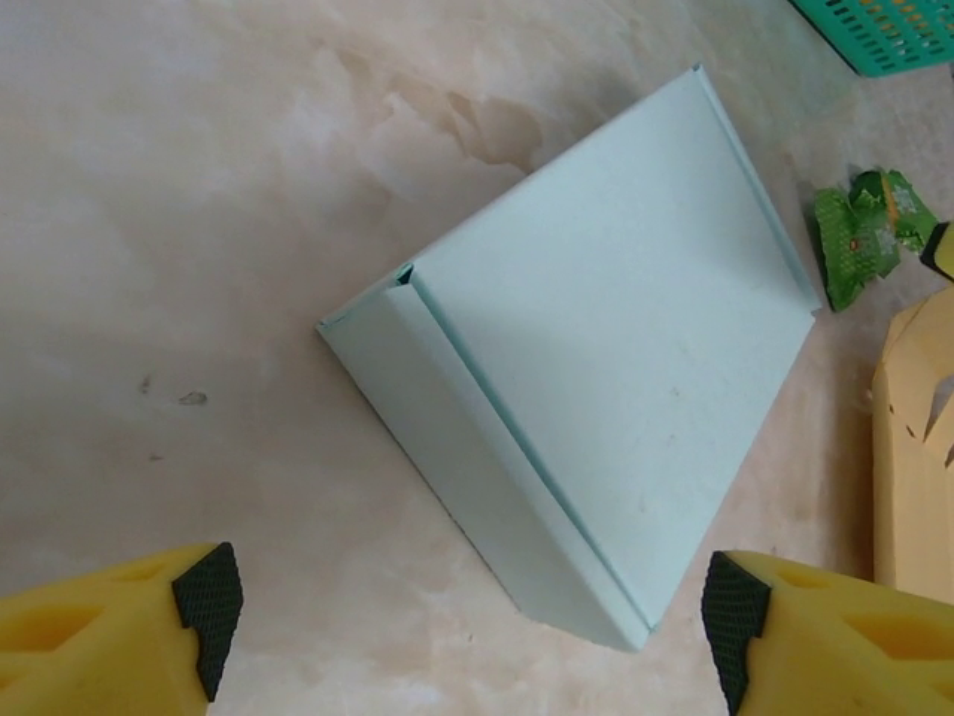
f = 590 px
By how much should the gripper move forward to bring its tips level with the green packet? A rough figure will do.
27 cm or so.
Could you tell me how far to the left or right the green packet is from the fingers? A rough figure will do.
For the green packet: 23 cm to the right.
